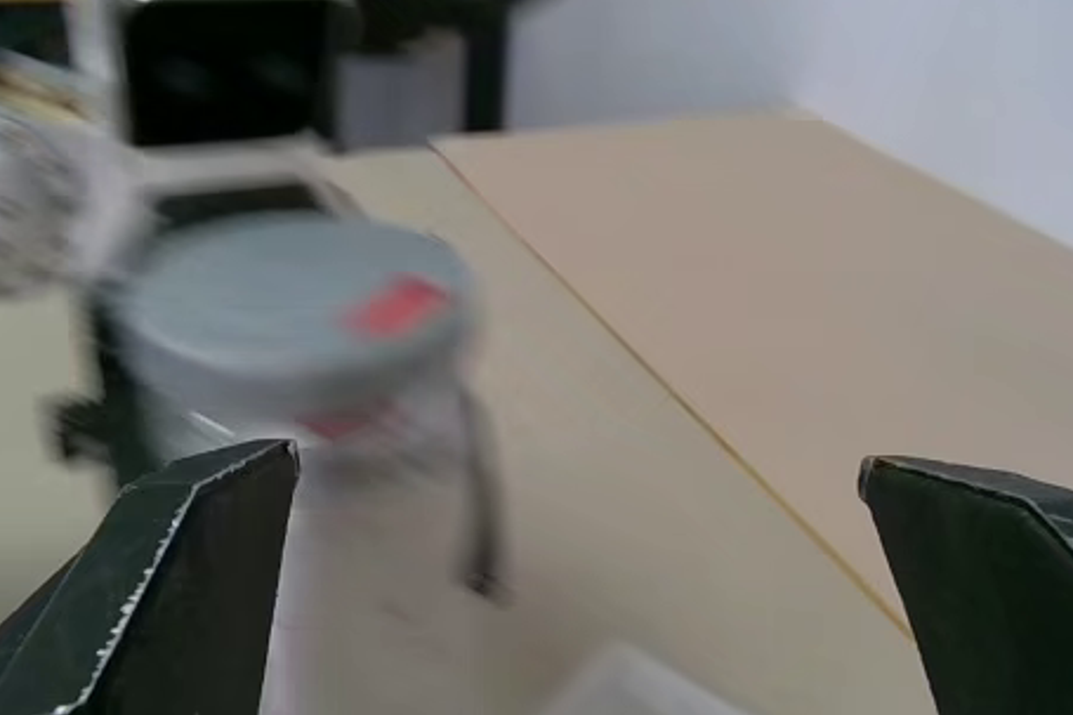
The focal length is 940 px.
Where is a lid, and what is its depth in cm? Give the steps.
Location: (277, 315)
Edge pixels: (120, 330), (470, 298)
Span in the image = √((470 − 120)² + (330 − 298)²) = 351 px
Real span ≈ 5.2 cm
Distance from the camera = focal length × real span / span in the image = 940 × 5.2 / 351 = 13.9 cm
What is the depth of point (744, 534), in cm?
41.5
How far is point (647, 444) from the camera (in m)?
0.465
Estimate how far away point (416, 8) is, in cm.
19.9
